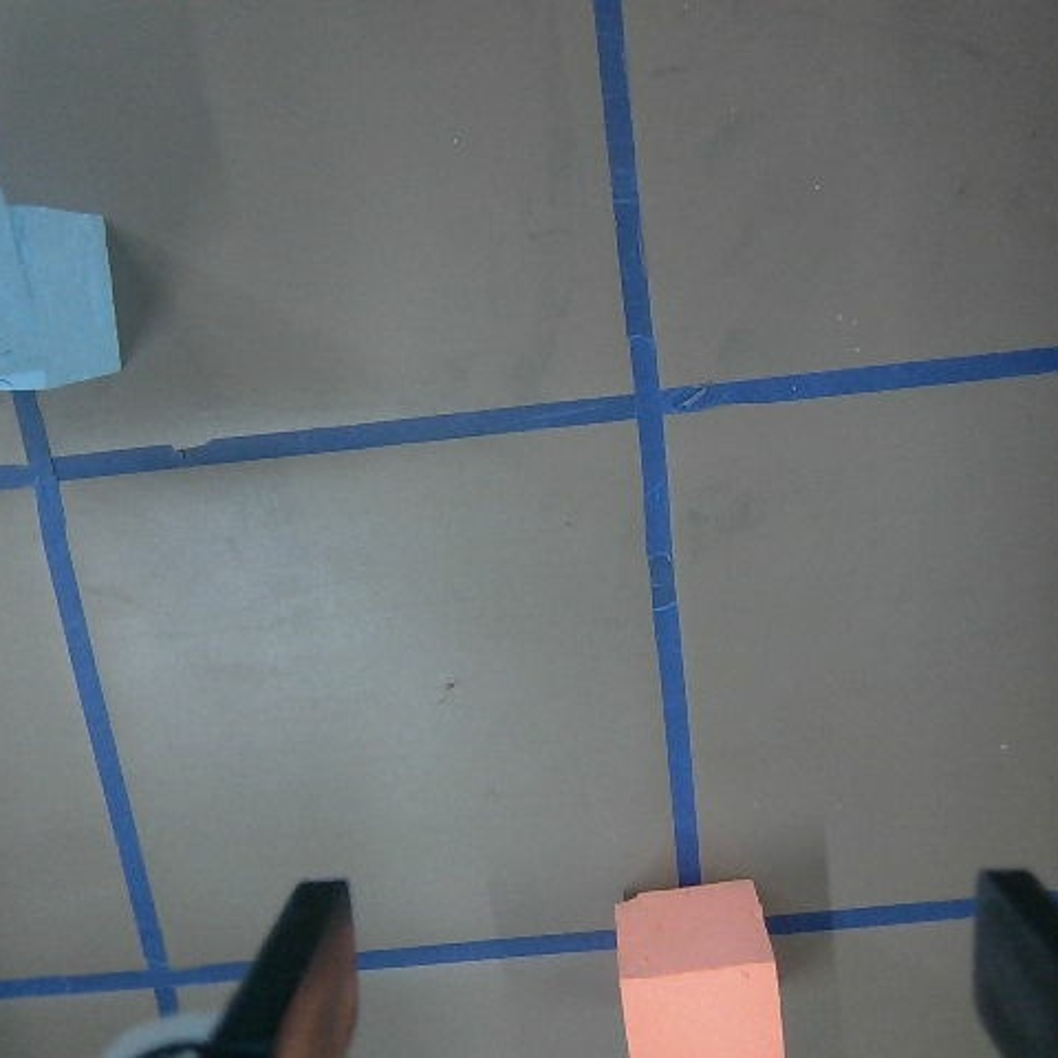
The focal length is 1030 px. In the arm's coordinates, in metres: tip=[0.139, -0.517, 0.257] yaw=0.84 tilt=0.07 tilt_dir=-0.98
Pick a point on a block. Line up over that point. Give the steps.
Block: at (697, 968)
Going straight down, the gripper lands at: (623, 555)
Offset right in the image ≈ 0.026 m
Offset up in the image ≈ -0.154 m
Image right, in the arm's axes = (cos(yaw), sin(yaw)) = (cos(0.84), sin(0.84)) = (0.667, 0.745)
Image up, in the arm's axes = (-sin(yaw), cos(yaw)) = (-0.745, 0.667)
Move = offset right * image right + offset up * image up = 0.026 * (0.667, 0.745) + (-0.154) * (-0.745, 0.667) = (0.132, -0.083) m
Goal = tip + move = (0.139, -0.517) + (0.132, -0.083) = (0.271, -0.600) m
Distance to move = sqrt(0.132^2 + (-0.083)^2) = 0.156 m
Lined up already (within 0.02 m)? 0.156 >= 0.02, so no
